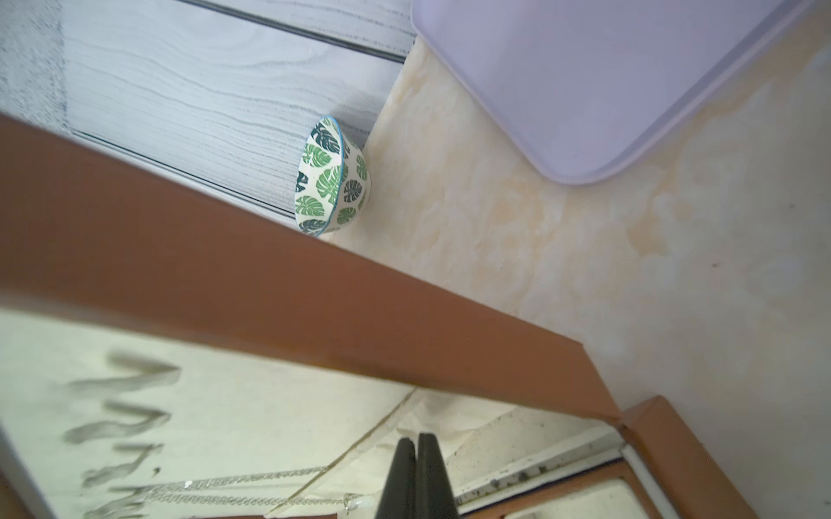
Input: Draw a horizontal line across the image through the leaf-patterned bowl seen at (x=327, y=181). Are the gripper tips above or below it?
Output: below
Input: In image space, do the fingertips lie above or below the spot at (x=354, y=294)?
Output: below
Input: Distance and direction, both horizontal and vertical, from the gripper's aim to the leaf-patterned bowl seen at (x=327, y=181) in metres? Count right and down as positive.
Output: -0.105, -0.027
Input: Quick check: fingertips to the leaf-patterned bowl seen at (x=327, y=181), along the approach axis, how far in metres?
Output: 0.303
